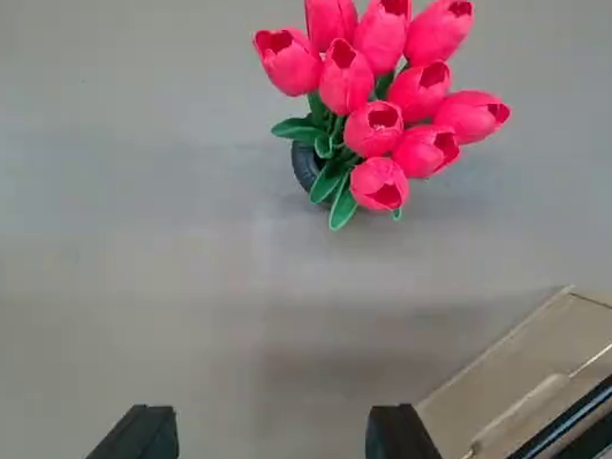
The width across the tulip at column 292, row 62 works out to 0.030 m.
